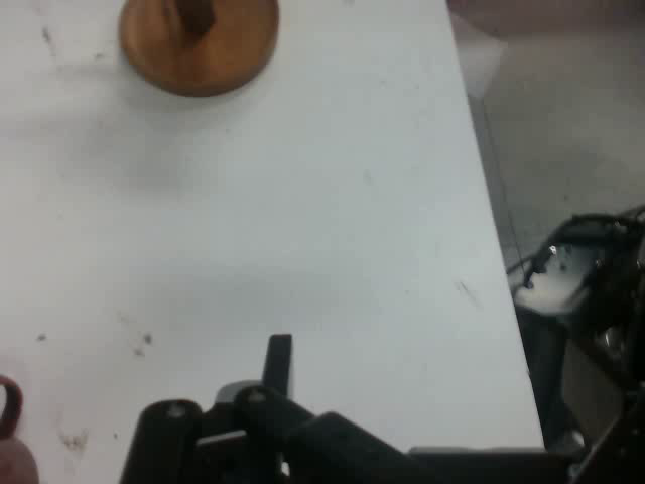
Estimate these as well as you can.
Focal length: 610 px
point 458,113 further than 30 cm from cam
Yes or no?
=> yes
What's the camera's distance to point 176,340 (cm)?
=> roughly 47.1 cm
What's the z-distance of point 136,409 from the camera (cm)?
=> roughly 45.2 cm
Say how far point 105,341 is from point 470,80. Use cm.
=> roughly 99.7 cm
